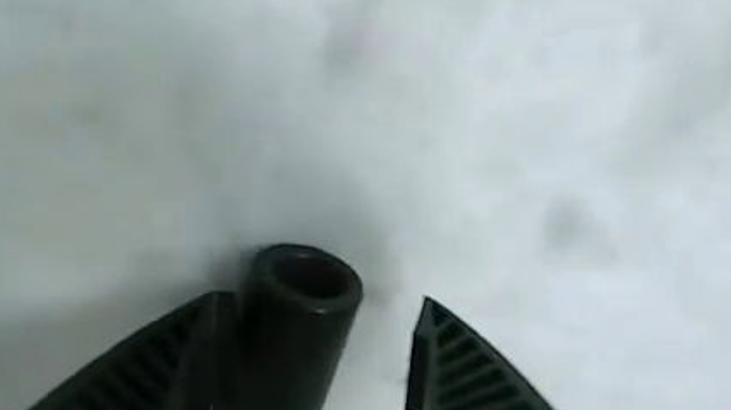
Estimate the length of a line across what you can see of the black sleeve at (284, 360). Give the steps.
True size: about 1.6 cm
Edge pixels: (237, 343), (332, 377)
Size in the image = sqrt((332 - 237)^2 + (377 - 343)^2) = 101 px
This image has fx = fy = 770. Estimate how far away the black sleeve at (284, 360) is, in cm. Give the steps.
Distance from the camera = focal length * true size / size in the image = 770 * 1.6 / 101 = 12.2 cm
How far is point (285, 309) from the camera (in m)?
0.11
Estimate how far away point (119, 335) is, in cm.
13.1
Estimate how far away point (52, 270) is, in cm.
12.5
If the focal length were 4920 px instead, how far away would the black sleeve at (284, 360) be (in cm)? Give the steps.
Distance from the camera = focal length * true size / size in the image = 4920 * 1.6 / 101 = 77.9 cm
